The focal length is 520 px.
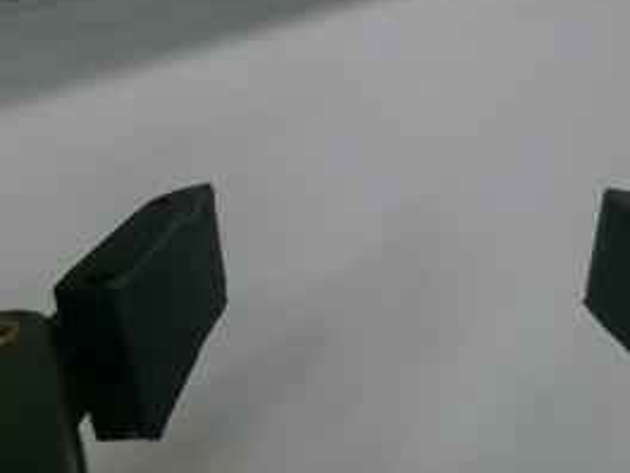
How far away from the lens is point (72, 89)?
18.0 cm

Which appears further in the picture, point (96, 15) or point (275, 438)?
point (96, 15)

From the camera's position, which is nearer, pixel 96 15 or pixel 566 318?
pixel 566 318

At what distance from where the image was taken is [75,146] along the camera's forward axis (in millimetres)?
169

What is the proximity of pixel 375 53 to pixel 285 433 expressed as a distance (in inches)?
5.92

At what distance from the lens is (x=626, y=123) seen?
21.5cm

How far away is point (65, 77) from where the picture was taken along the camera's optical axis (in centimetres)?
18.2

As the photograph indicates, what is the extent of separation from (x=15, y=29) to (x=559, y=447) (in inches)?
8.74

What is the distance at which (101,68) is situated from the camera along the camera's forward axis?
0.609 ft

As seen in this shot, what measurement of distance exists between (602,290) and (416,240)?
79 millimetres

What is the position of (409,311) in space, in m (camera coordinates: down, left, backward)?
(0.023, -0.029, -0.157)

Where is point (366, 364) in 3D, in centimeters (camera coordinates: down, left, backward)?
(3.6, -1.5, -14.7)

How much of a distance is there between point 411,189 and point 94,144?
10.4 centimetres

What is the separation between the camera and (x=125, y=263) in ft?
0.253

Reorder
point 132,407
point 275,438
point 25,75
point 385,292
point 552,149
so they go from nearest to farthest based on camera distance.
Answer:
point 132,407
point 275,438
point 385,292
point 25,75
point 552,149

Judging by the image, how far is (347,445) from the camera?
0.445ft

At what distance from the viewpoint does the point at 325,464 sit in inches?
5.23

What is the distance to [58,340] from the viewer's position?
75mm

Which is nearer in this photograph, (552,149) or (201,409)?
(201,409)

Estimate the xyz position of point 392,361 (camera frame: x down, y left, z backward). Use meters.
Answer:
(0.036, -0.023, -0.148)

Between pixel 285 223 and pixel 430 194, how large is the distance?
5.3 centimetres

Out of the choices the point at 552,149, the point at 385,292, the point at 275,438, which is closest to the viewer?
the point at 275,438

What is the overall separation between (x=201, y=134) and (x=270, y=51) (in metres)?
0.049
